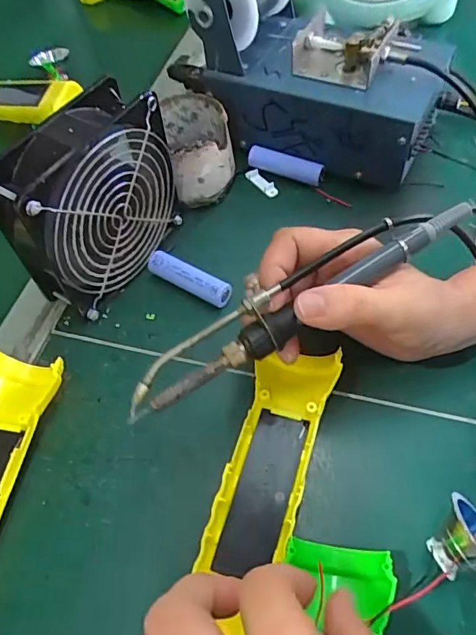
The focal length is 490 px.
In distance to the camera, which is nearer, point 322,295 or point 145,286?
point 322,295

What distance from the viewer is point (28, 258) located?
0.329 metres

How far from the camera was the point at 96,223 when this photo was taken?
1.022 ft

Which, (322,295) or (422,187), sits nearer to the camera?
(322,295)

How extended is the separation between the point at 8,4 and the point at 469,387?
0.979m

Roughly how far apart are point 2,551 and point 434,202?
40.3 centimetres

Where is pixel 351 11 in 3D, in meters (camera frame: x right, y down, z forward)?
(0.117, -0.315, 0.505)

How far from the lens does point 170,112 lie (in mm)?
419

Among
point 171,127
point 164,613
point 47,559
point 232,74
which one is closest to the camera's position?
point 164,613

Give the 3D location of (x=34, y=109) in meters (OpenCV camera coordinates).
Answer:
(-0.187, -0.191, 0.451)

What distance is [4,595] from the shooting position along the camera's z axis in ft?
0.864

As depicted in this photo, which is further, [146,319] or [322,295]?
[146,319]

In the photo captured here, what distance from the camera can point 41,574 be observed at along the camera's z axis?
10.56 inches

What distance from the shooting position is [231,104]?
0.408m

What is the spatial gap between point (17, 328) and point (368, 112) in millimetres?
302

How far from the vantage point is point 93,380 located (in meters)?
0.332

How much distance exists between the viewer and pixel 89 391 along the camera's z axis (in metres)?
0.328

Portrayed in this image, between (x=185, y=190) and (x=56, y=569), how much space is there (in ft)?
0.903

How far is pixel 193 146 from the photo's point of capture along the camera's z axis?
436 millimetres

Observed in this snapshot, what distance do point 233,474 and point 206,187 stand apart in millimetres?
230

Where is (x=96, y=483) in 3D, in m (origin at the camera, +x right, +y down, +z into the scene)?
(-0.084, 0.098, 0.292)

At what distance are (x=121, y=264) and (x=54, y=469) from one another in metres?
0.144

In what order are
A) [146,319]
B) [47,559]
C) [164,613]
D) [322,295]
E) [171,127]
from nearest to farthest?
[164,613] → [322,295] → [47,559] → [146,319] → [171,127]
